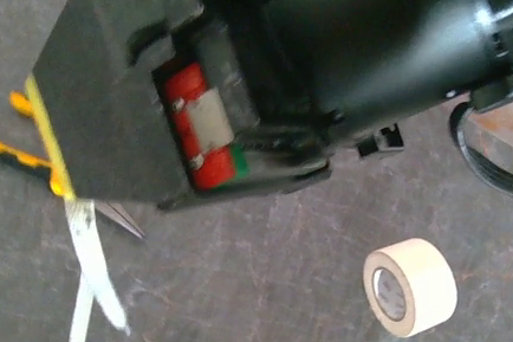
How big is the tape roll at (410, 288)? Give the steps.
Real span: about 6.6 cm
Edges: (396, 243), (425, 330)
Apparent span = sqrt((425 - 396)^2 + (330 - 243)^2) = 92 px
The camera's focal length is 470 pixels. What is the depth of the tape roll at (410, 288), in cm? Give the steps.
Distance from the camera = focal length * real span / apparent span = 470 * 6.6 / 92 = 33.7 cm
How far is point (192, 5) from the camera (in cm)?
7.3
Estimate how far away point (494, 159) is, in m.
0.491
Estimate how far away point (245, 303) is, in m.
0.351
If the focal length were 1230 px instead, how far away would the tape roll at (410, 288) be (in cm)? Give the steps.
Distance from the camera = focal length * real span / apparent span = 1230 * 6.6 / 92 = 88.2 cm
